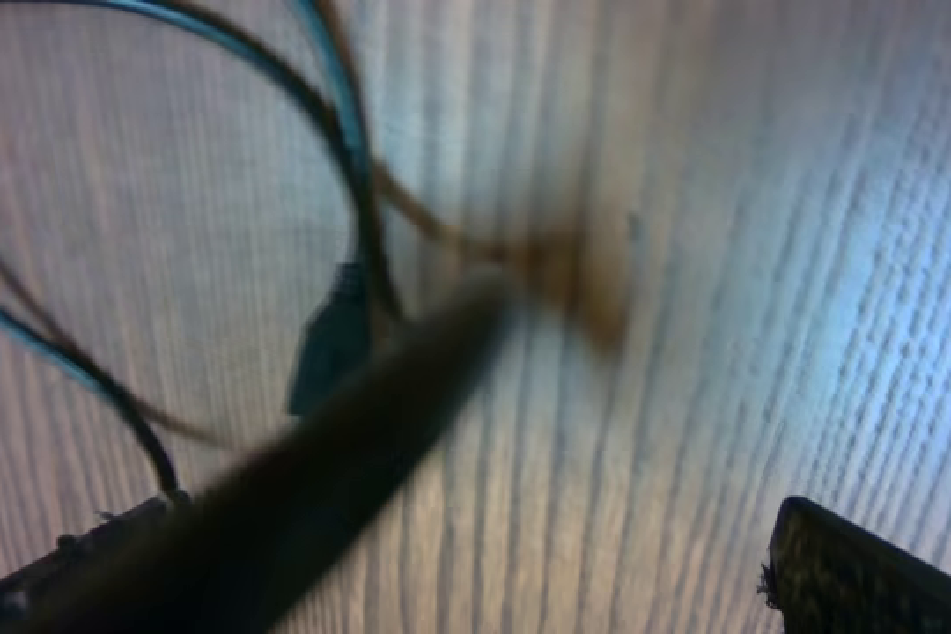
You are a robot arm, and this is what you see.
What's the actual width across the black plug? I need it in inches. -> 0.7
